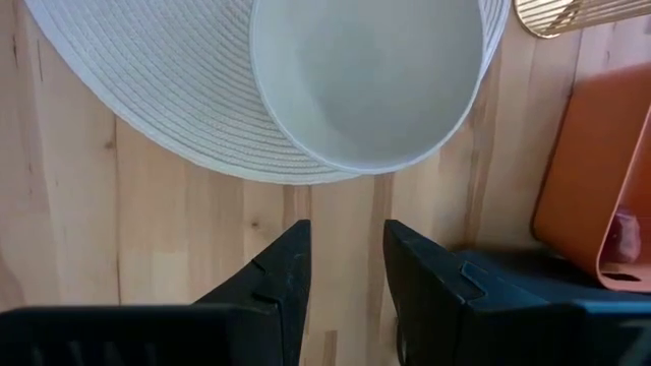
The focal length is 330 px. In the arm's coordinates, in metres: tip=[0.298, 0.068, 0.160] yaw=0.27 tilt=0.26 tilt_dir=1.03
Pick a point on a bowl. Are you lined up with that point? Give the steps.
Bowl: at (366, 71)
Spot straight below the gripper: (297, 170)
Error right in the picture ≈ 0.057 m
Error up in the picture ≈ 0.080 m
Picture right, in the arm's axes = (cos(yaw), sin(yaw)) = (cos(0.27), sin(0.27)) = (0.964, 0.267)
Picture up, in the arm's axes = (-sin(yaw), cos(yaw)) = (-0.267, 0.964)
Move = error right × picture right + error up × picture up = 0.057 × (0.964, 0.267) + 0.080 × (-0.267, 0.964) = (0.034, 0.092) m
Goal = tip + move = (0.298, 0.068) + (0.034, 0.092) = (0.332, 0.160) m
Length of the move = √(0.034² + 0.092²) = 0.098 m
Lined up (within 0.02 m)? 0.098 ≥ 0.02, so no
